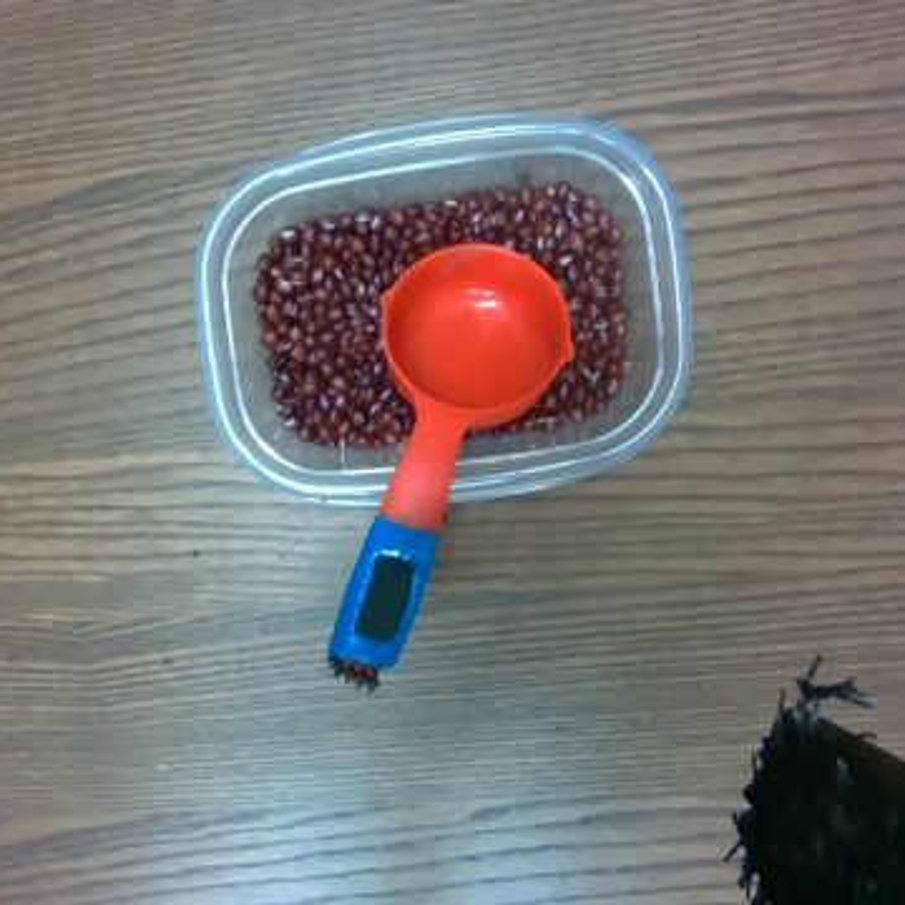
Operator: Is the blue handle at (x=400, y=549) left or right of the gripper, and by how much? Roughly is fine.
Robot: 1 cm right
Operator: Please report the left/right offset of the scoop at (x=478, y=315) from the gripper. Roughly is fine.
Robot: 4 cm right
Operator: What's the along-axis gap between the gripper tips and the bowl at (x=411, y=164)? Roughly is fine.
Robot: Approximately 21 cm
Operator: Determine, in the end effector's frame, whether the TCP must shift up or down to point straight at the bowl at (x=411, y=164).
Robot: Up
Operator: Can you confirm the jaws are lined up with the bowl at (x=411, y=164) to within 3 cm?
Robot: No
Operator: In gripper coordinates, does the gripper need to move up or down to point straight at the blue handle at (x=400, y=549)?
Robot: Down
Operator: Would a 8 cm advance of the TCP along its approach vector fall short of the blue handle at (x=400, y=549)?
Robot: Yes
